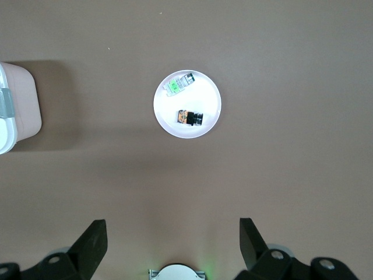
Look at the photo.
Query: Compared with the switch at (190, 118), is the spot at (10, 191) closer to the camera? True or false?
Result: False.
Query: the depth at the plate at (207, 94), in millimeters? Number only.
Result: 622
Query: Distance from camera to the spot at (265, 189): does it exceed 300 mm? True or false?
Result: True.
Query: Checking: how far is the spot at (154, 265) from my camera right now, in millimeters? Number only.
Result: 746
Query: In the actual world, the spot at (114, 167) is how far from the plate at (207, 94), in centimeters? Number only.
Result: 34.9
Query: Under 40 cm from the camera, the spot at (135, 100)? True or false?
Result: False.
